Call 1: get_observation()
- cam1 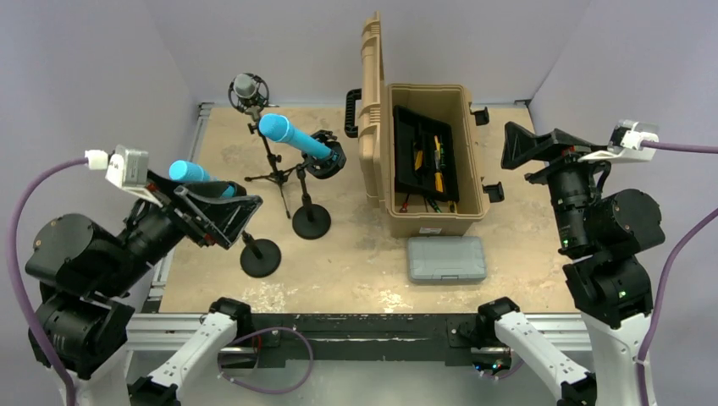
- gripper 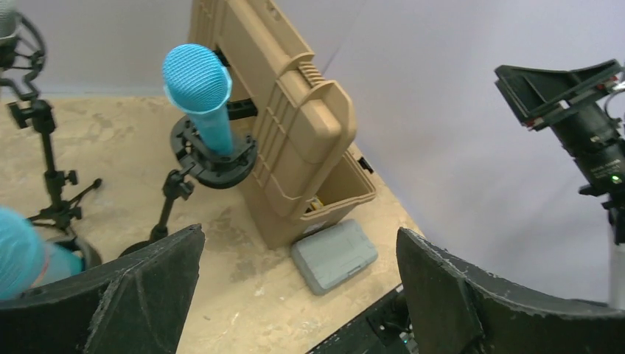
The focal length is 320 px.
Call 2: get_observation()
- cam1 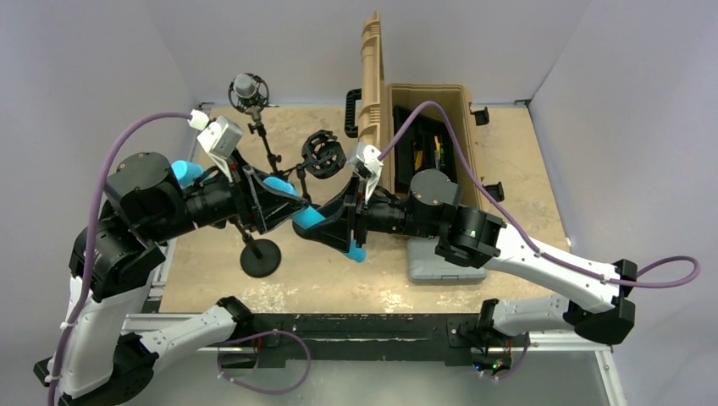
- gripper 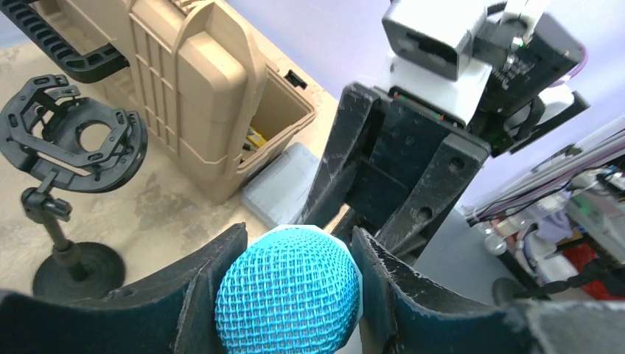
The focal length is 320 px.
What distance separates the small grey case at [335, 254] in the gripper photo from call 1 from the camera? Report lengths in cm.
Somewhere near 70.4cm.
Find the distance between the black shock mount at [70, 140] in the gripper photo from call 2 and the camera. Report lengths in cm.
Roughly 29.3cm.
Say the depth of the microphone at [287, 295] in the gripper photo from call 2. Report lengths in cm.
The microphone at [287, 295] in the gripper photo from call 2 sits about 8.4cm away.
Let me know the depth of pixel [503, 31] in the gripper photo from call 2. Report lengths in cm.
Pixel [503, 31] in the gripper photo from call 2 sits about 14.9cm away.
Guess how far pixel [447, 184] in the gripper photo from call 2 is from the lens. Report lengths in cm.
About 16.7cm from the camera.
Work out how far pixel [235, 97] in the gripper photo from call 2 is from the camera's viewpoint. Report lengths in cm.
Around 28.4cm.
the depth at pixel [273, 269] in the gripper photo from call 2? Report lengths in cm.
It's 8.8cm away.
